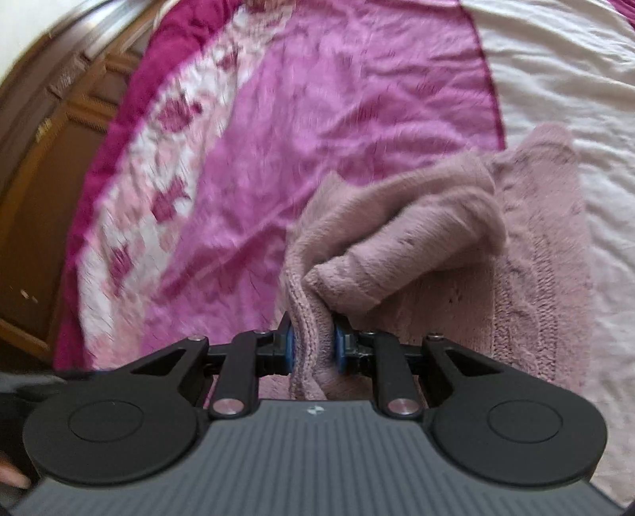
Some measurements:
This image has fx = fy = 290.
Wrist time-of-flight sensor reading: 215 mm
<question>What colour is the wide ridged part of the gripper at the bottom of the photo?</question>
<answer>Grey</answer>
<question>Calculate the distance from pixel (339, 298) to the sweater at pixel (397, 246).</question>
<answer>Around 0.031 m.</answer>
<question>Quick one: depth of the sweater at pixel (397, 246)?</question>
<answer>Around 0.115 m.</answer>
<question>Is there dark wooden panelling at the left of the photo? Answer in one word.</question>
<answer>Yes</answer>
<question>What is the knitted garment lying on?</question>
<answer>On the bedspread</answer>
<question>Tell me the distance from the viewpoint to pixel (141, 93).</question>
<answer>Around 0.547 m.</answer>
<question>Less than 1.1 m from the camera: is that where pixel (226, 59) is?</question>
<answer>Yes.</answer>
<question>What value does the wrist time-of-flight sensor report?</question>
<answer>The wrist time-of-flight sensor reports 215 mm.</answer>
